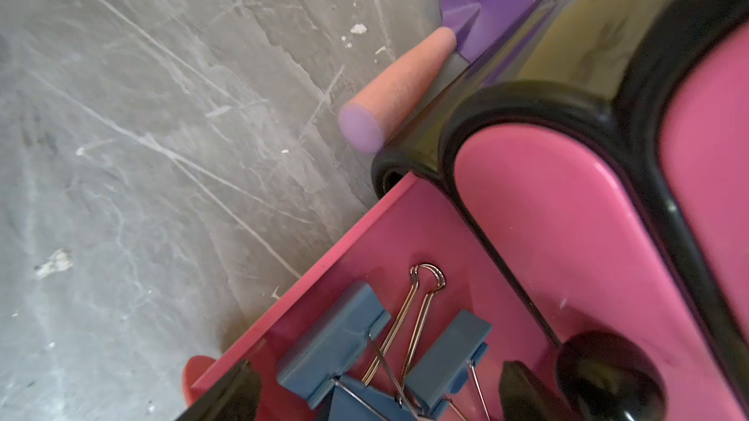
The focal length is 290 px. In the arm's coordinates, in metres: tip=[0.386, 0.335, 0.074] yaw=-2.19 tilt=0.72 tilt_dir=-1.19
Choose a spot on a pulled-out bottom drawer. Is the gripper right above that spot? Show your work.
Pulled-out bottom drawer: pixel (319, 271)
Where the gripper would land: (337, 340)
Offset right in the picture ≈ -0.014 m
Offset up in the picture ≈ 0.030 m
Picture right, in the arm's axes = (cos(yaw), sin(yaw)) = (cos(-2.19), sin(-2.19)) = (-0.580, -0.814)
Picture up, in the arm's axes = (-sin(yaw), cos(yaw)) = (0.814, -0.580)
Move = offset right × picture right + offset up × picture up = -0.014 × (-0.580, -0.814) + 0.030 × (0.814, -0.580) = (0.033, -0.006) m
Target = tip + move = (0.386, 0.335) + (0.033, -0.006) = (0.419, 0.329) m
Distance to move = √(0.033² + (-0.006)²) = 0.034 m
Lined up (within 0.02 m)? 0.034 ≥ 0.02, so no
